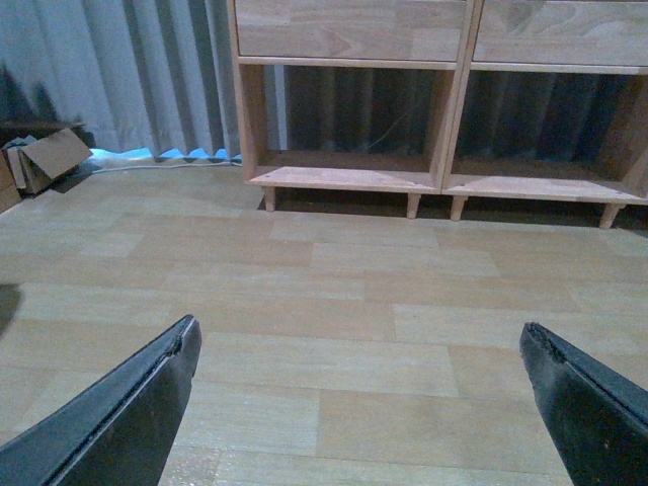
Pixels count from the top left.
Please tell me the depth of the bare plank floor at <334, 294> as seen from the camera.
Depth: 94.7cm.

